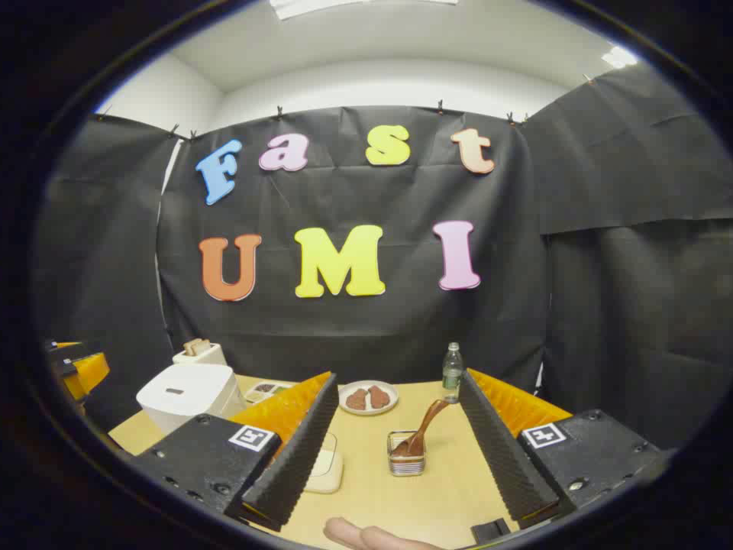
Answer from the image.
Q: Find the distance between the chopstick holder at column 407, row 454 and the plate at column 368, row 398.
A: 375 mm.
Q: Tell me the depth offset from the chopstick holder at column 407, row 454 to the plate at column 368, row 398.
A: 363 mm.
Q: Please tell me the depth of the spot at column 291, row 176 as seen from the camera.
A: 966 mm.
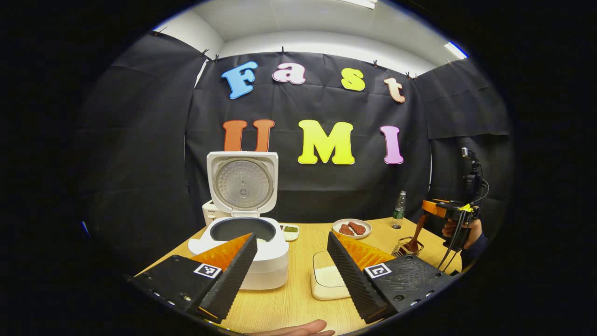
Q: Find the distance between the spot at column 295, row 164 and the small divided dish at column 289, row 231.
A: 406 mm.
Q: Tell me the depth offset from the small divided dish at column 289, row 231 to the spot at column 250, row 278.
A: -394 mm.
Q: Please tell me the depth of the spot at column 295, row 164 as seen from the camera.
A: 821 mm.
